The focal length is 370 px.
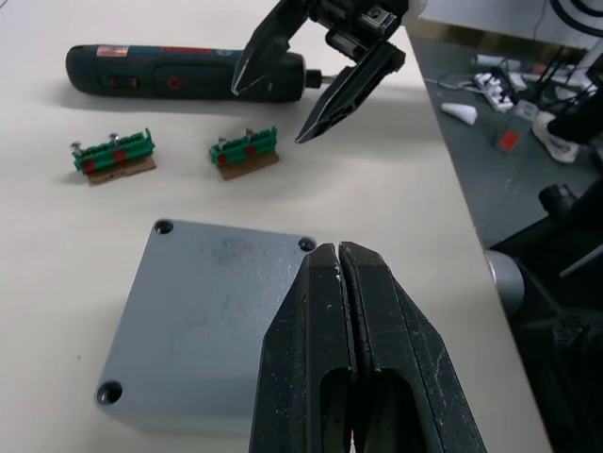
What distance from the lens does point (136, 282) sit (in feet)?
0.453

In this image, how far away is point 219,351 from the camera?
0.420ft

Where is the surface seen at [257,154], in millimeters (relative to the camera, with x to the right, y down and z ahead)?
(-30, -48, 258)

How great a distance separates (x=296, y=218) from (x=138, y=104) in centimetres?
15.0

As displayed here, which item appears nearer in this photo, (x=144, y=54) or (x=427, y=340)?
(x=427, y=340)

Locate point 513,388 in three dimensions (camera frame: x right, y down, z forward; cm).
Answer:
(11.1, 8.6, 19.2)

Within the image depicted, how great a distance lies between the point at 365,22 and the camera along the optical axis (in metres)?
0.220

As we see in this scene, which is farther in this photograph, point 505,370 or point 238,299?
point 505,370

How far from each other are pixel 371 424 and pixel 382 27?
0.710ft

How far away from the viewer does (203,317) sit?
13.4cm

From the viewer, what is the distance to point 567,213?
479 mm

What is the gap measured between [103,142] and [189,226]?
0.139 meters

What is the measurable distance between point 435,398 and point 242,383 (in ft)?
0.272

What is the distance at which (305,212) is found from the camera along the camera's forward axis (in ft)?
0.787

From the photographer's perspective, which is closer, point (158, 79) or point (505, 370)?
point (505, 370)

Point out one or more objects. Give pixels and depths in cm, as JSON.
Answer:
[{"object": "electric screwdriver", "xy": [180, 75], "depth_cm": 26.4}, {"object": "lid", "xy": [203, 322], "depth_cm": 13.3}]

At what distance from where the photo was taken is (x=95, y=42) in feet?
1.019

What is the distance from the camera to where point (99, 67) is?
253 mm
